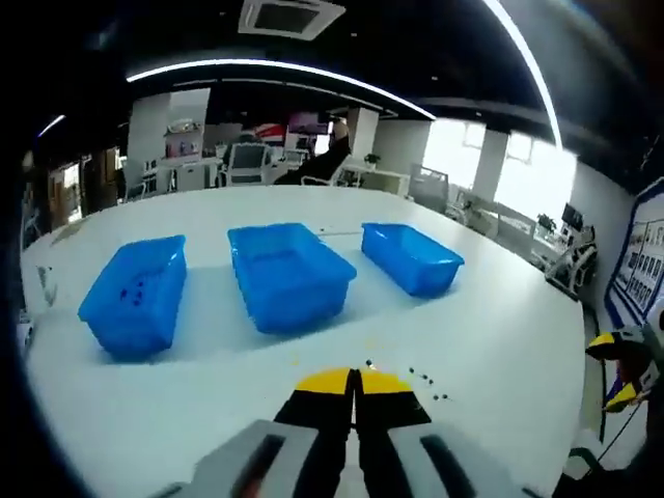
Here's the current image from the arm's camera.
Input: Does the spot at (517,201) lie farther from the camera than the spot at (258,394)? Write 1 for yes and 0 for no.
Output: 1
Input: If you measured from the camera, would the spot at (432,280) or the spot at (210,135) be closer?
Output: the spot at (432,280)
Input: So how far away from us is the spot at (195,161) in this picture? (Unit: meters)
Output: about 2.54m
